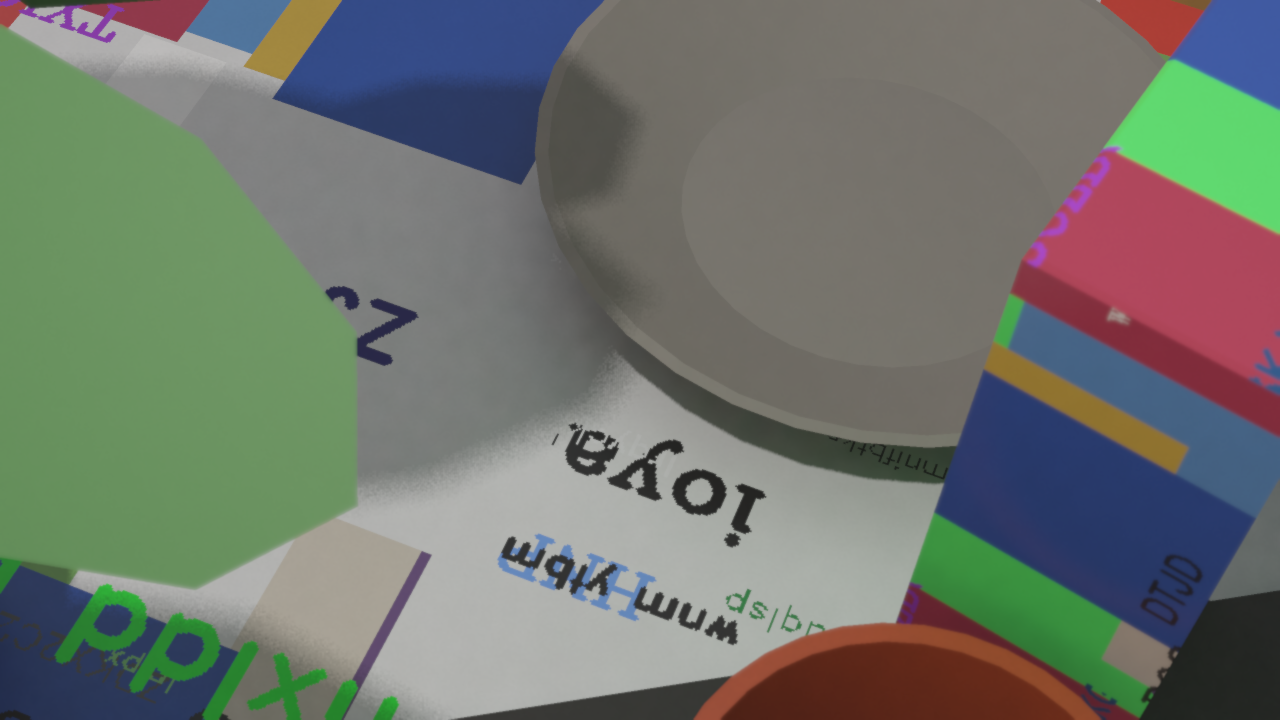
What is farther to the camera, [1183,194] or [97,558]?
[1183,194]

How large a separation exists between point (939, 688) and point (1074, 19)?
0.812 ft

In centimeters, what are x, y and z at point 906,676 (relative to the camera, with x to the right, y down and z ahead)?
(3.8, 4.5, 29.3)

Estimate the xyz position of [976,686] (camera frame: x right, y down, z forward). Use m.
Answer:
(0.048, 0.046, 0.291)

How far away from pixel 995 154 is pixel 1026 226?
0.023 meters

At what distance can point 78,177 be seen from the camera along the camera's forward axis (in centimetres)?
20.4

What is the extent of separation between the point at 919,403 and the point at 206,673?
0.511ft

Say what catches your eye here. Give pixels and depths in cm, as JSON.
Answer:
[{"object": "plate", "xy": [826, 188], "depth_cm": 48.0}]

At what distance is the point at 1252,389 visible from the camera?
0.776 feet

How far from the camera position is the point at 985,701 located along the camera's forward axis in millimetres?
292

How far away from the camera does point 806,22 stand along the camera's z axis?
0.503 metres

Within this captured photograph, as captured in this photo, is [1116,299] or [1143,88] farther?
[1143,88]

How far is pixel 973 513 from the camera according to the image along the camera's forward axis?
28.4 cm

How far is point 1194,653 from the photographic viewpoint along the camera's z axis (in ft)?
1.363

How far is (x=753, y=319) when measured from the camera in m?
0.455

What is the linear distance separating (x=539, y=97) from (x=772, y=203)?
0.065m

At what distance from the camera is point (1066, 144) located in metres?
0.488

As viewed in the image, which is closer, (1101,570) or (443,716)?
(1101,570)
